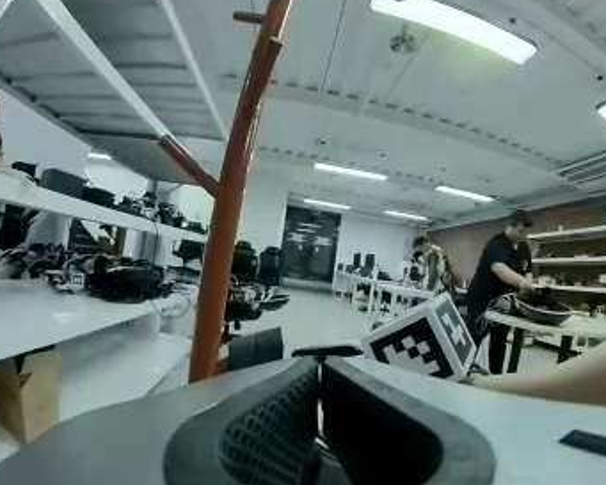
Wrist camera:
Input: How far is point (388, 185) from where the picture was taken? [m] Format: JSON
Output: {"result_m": 4.514}
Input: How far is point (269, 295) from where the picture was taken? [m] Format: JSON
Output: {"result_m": 2.480}
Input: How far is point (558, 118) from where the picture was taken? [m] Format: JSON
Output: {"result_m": 2.091}
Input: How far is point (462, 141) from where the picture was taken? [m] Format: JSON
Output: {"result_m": 2.935}
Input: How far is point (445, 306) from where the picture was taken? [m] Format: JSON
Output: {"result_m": 0.209}
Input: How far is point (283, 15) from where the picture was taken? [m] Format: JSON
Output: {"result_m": 0.315}
